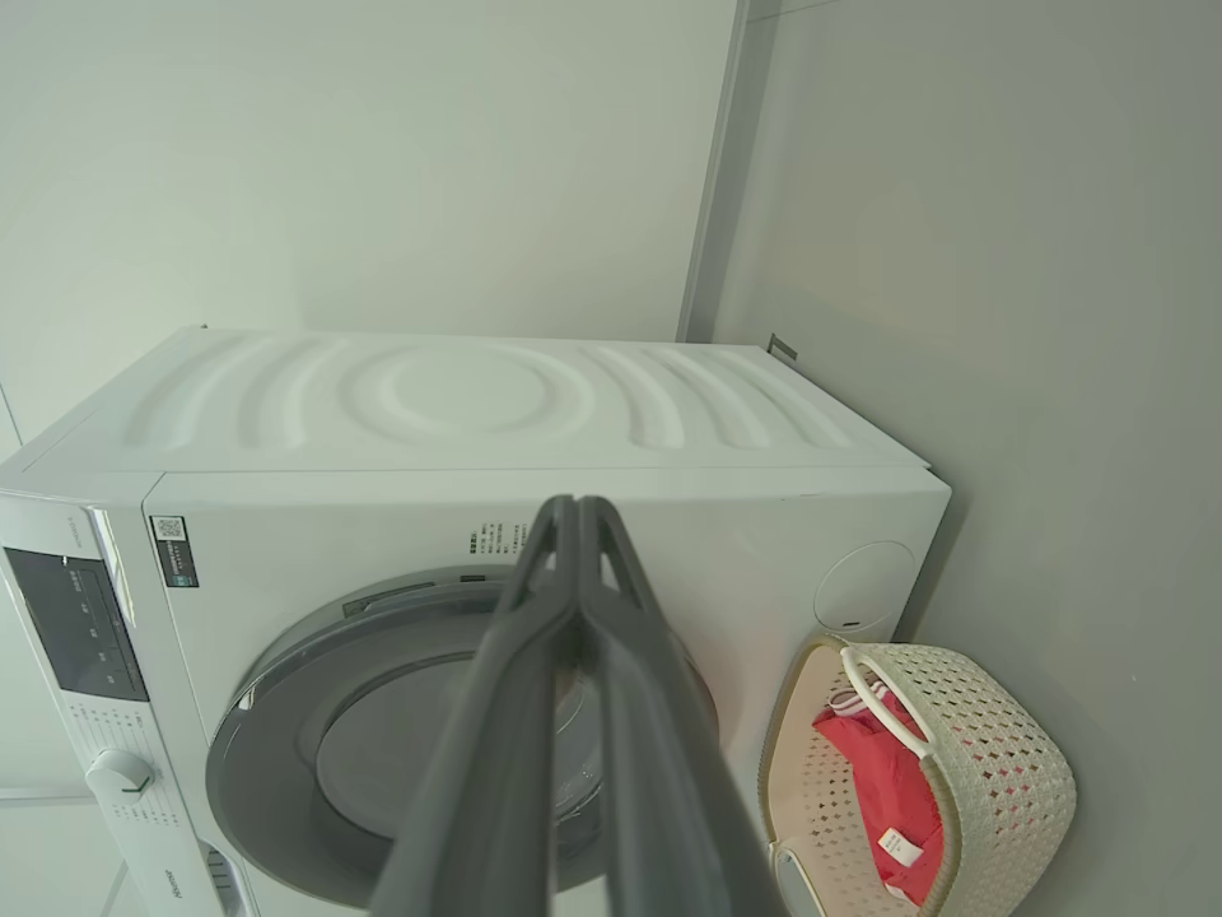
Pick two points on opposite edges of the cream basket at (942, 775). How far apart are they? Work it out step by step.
Real span ≈ 27.8 cm
Edge pixels: (760, 775), (1071, 775)
Span in the image = 1071 - 760 = 311 px
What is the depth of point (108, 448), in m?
0.543
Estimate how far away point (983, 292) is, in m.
0.565
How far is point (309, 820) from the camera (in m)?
0.639
